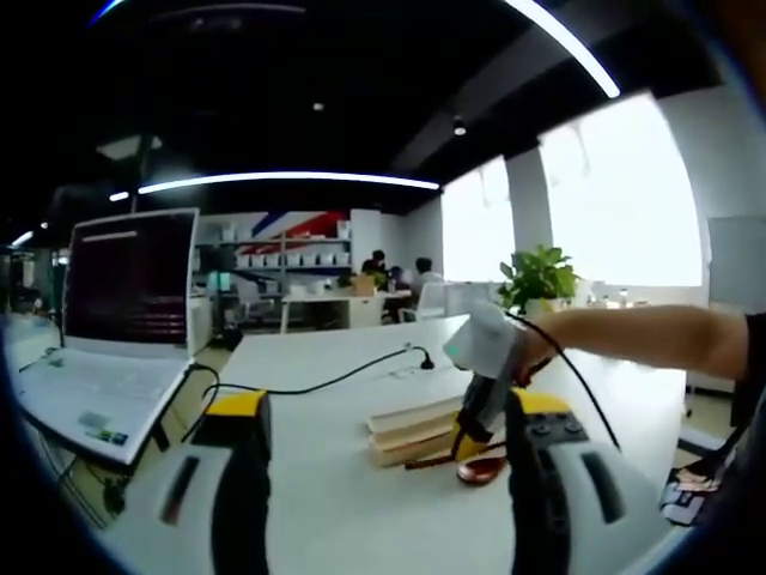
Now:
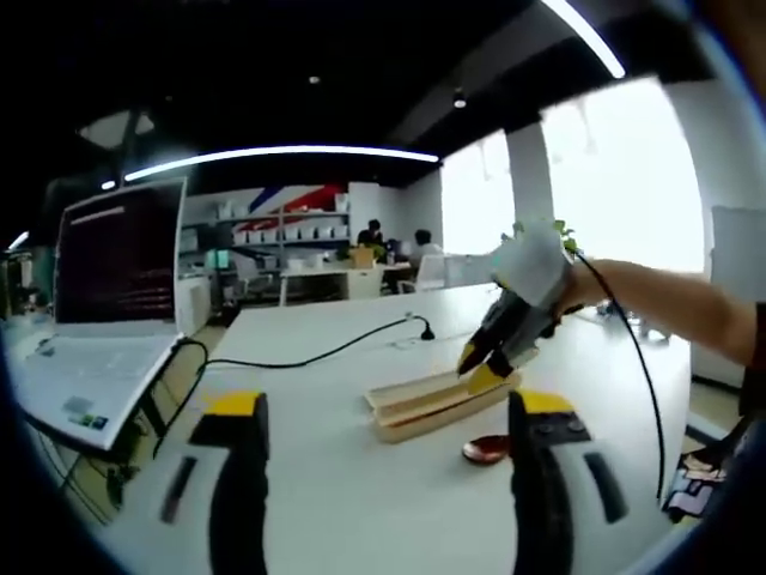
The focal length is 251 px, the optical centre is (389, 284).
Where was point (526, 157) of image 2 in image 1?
[525, 183]
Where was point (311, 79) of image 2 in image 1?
[316, 106]
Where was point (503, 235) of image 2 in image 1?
[502, 264]
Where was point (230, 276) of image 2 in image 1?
[231, 298]
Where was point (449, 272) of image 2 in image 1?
[449, 300]
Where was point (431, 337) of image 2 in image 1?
[431, 366]
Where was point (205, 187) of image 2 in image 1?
[209, 208]
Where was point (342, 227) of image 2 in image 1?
[344, 253]
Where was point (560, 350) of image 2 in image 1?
[556, 376]
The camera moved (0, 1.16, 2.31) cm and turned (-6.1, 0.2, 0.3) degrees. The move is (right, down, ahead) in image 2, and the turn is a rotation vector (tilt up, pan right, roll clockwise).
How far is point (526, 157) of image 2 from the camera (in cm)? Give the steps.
In image 1: (525, 183)
Lens distortion: too large to triangulate
Estimated depth ≈ 246.7 cm
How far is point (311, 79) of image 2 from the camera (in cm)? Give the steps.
In image 1: (316, 106)
Lens distortion: too large to triangulate
Estimated depth ≈ 161.1 cm
